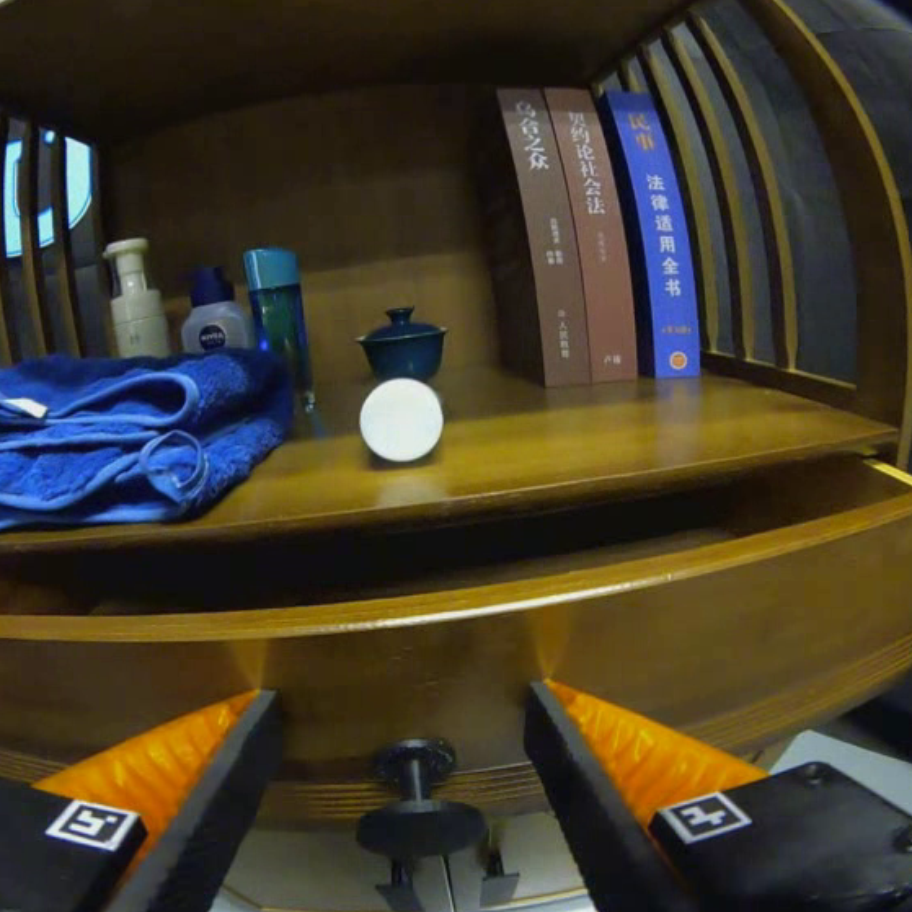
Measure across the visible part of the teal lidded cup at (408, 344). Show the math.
Real size ~ 6.8 cm
Opposite edges: (358, 344), (444, 344)
Size in pixels = 444 - 358 = 86 px
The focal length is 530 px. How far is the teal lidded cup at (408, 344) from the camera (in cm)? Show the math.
Distance from the camera = focal length * real size / size in pixels = 530 * 6.8 / 86 = 41.9 cm
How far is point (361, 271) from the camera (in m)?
0.480
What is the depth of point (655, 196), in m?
0.297
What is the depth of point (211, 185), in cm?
43.8
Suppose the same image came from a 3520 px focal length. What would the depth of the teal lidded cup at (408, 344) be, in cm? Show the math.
Distance from the camera = focal length * real size / size in pixels = 3520 * 6.8 / 86 = 278.3 cm
